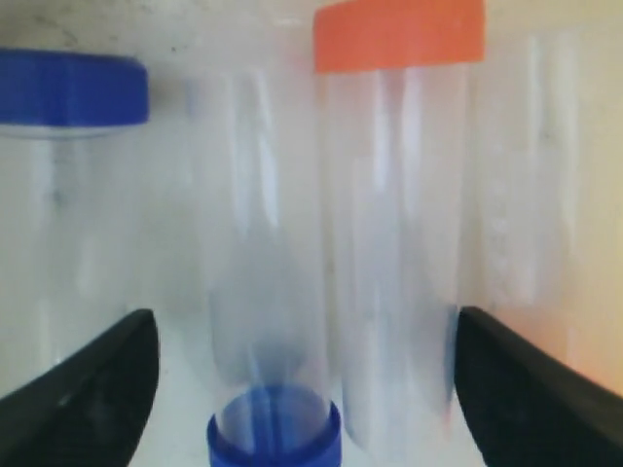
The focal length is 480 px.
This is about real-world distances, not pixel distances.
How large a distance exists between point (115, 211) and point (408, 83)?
7.5cm

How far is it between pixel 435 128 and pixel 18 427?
3.73 inches

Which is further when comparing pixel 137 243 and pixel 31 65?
pixel 137 243

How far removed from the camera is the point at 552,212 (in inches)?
4.57

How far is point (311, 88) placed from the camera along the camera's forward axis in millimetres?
109

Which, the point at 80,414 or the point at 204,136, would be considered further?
the point at 204,136

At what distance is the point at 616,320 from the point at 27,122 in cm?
14.0

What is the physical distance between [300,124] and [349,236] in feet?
0.10

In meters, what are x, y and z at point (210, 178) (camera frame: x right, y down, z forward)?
(-0.024, -0.008, 0.115)

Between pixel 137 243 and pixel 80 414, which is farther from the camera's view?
pixel 137 243

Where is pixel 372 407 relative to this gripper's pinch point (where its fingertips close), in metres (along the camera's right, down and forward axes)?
(0.017, 0.019, 0.008)

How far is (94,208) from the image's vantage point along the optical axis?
0.382ft

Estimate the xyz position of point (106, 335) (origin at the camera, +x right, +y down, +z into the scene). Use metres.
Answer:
(-0.042, 0.025, 0.100)

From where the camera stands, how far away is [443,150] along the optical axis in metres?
0.11

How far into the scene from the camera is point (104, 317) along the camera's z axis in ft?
0.41

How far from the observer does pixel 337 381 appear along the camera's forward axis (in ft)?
0.42

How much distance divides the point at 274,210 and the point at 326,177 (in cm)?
1.5

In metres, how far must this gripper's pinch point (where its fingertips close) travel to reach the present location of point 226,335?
0.02

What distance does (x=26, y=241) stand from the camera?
11.9cm

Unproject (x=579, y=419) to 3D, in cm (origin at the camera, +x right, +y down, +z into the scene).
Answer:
(4.0, 3.0, 7.1)

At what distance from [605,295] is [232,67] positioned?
0.11m

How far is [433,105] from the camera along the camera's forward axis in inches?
4.22

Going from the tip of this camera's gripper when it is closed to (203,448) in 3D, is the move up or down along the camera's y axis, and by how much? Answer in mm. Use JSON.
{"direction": "down", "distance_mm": 34}

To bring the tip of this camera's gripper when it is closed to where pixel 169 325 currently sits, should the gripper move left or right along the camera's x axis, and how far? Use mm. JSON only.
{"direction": "left", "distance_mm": 36}

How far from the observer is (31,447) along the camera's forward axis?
66mm
